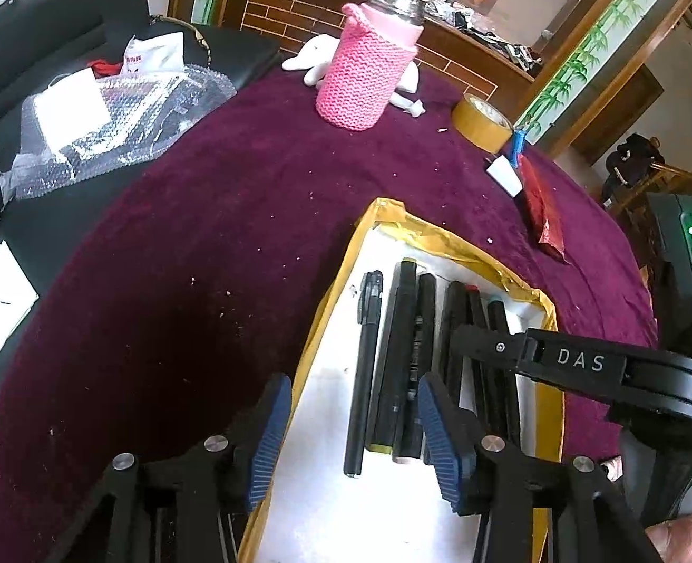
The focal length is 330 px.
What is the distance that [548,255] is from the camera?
37.3cm

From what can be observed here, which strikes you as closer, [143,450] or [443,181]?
[143,450]

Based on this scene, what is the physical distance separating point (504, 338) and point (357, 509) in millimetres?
128

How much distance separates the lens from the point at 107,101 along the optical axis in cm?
53.5

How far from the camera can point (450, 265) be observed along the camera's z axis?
251mm

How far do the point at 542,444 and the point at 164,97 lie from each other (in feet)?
2.982

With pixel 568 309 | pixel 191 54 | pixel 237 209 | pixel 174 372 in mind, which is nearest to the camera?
pixel 174 372

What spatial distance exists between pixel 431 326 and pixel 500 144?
391mm

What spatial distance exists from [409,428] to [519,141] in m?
0.477

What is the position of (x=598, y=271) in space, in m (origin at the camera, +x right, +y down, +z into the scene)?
(0.436, -0.024, 0.434)

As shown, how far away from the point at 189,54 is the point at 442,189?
0.912 meters

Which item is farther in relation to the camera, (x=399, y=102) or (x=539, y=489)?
(x=399, y=102)

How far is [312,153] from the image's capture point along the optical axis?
297 mm

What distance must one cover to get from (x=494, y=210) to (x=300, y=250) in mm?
264

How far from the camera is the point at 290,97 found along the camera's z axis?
0.336 meters

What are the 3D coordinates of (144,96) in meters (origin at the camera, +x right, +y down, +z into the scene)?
(-0.480, -0.448, 0.570)

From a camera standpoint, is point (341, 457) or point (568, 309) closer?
point (341, 457)

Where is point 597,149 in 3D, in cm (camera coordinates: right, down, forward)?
(374.2, -205.0, 346.3)

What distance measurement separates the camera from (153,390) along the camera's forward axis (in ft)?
0.503

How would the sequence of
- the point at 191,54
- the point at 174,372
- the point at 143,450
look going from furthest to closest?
the point at 191,54
the point at 174,372
the point at 143,450

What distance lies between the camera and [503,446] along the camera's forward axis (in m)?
0.072

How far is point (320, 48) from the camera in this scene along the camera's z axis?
359 millimetres

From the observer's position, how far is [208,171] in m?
0.243
